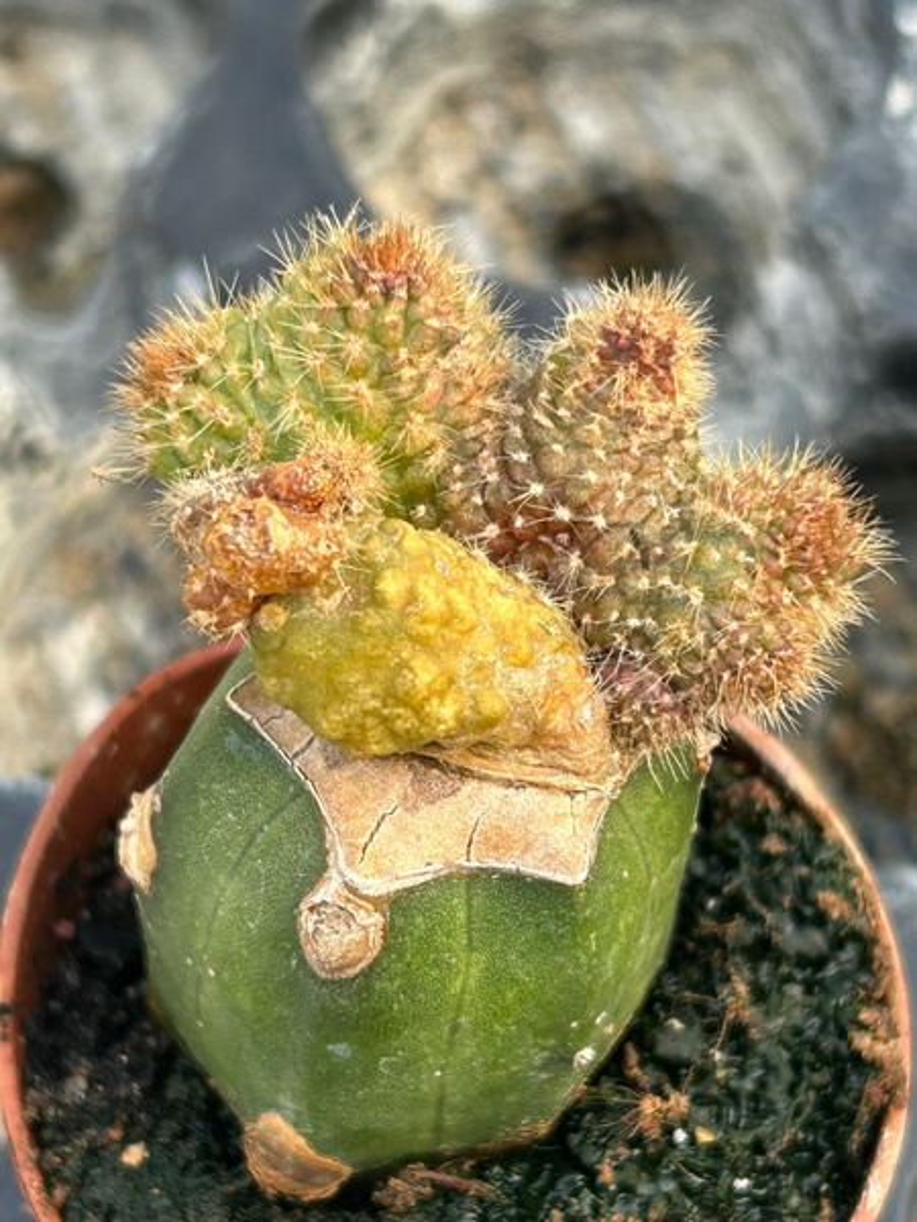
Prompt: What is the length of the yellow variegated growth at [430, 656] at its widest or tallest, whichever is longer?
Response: 2.5 centimeters

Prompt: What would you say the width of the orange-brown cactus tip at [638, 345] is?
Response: 1.1 centimeters

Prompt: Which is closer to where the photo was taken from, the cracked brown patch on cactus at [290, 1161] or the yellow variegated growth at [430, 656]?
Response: the yellow variegated growth

